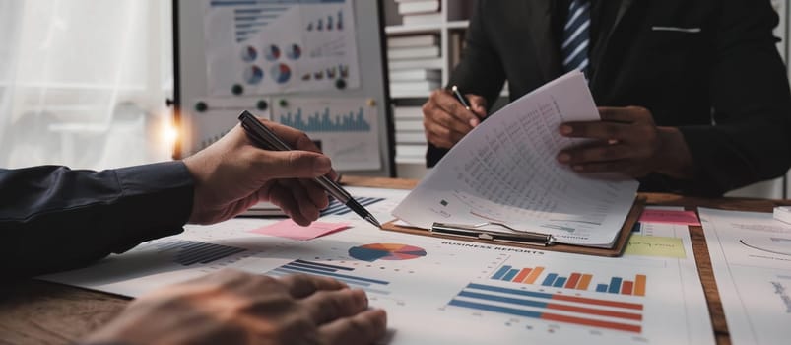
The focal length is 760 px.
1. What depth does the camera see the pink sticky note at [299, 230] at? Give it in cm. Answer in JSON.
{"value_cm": 67.3}
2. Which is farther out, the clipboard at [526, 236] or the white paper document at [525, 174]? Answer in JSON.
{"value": "white paper document"}
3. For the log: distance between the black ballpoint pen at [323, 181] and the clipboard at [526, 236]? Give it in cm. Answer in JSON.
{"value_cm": 18.4}
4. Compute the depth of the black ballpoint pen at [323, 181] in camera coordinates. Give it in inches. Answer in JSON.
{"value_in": 26.4}
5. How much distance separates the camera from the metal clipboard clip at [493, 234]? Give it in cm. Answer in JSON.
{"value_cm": 61.9}
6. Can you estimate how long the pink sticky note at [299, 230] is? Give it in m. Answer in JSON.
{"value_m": 0.086}
